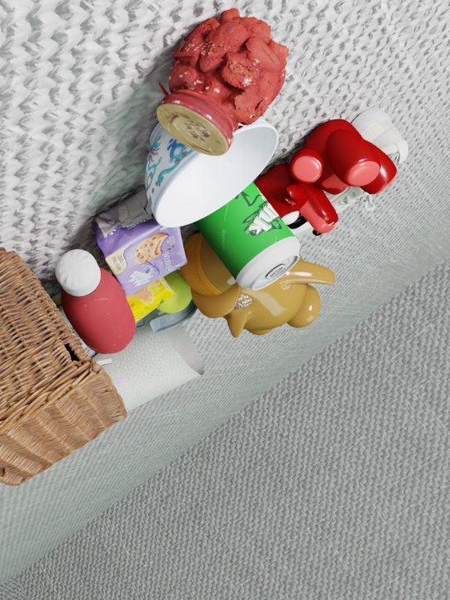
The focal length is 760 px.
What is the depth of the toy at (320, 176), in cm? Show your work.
Opposite edges: (276, 212), (391, 124)
Actual size parallel to the image plane ~ 19.1 cm
Size in the image = sqrt((391 - 276)**2 + (212 - 124)**2) = 145 px
Depth = focal length * actual size / size in the image = 760 * 19.1 / 145 = 100.1 cm
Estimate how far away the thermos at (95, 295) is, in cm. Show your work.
Opposite edges: (68, 250), (118, 352)
Actual size parallel to the image plane ~ 12.9 cm
Size in the image = sqrt((118 - 68)**2 + (352 - 250)**2) = 114 px
Depth = focal length * actual size / size in the image = 760 * 12.9 / 114 = 86.0 cm
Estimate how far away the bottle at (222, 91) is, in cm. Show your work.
Opposite edges: (265, 22), (177, 140)
Actual size parallel to the image plane ~ 12.7 cm
Size in the image = sqrt((265 - 177)**2 + (140 - 22)**2) = 147 px
Depth = focal length * actual size / size in the image = 760 * 12.7 / 147 = 65.7 cm
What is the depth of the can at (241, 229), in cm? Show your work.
Opposite edges: (226, 203), (280, 278)
Actual size parallel to the image plane ~ 11.1 cm
Size in the image = sqrt((280 - 226)**2 + (278 - 203)**2) = 92 px
Depth = focal length * actual size / size in the image = 760 * 11.1 / 92 = 91.7 cm
